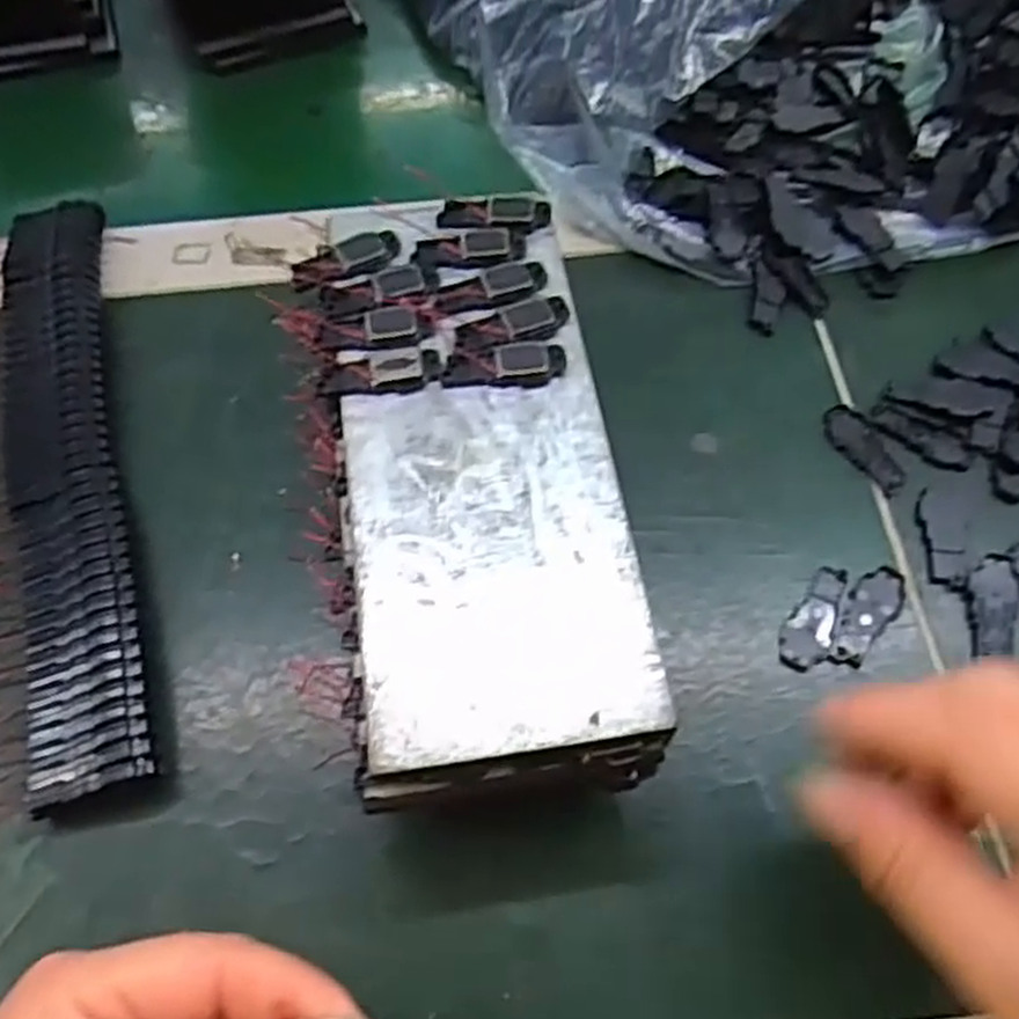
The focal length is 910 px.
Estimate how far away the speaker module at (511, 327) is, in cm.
29.4
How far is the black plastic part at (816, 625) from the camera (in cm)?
31.0
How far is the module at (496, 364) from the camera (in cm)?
28.9
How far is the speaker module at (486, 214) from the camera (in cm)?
32.1
